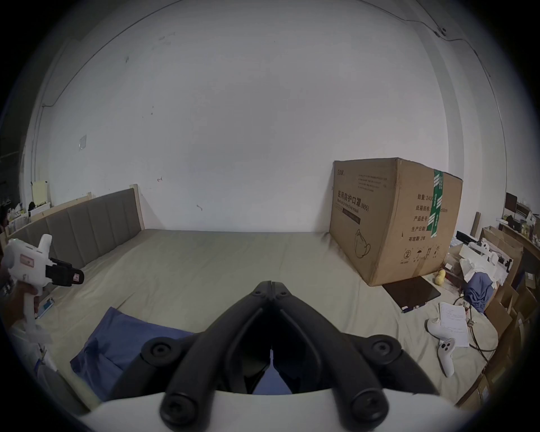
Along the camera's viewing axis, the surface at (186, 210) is 1.073 m out.
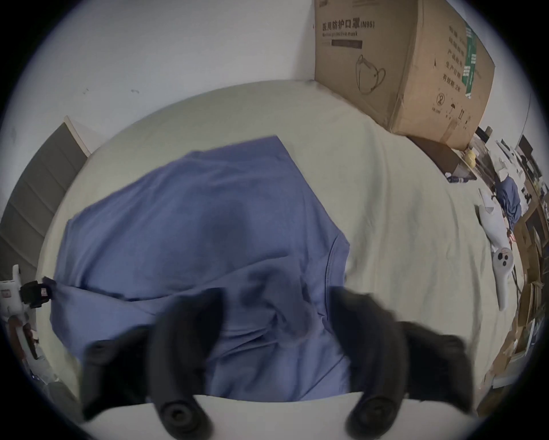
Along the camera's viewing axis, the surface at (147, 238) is 0.165 m out.
